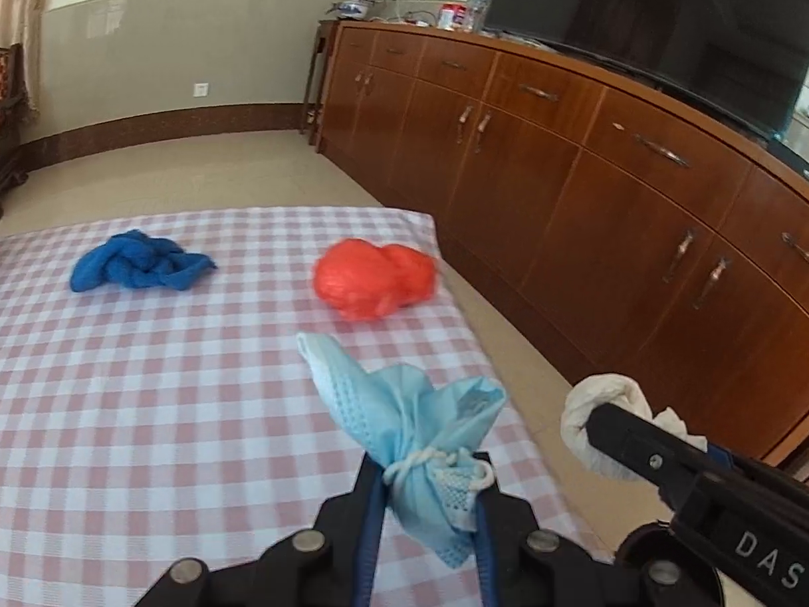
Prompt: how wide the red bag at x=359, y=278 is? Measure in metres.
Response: 0.058 m

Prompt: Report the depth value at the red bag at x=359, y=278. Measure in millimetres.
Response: 286 mm

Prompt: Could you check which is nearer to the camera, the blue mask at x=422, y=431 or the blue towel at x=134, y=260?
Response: the blue mask

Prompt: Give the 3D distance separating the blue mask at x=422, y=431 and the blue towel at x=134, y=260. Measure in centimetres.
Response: 30.2 cm

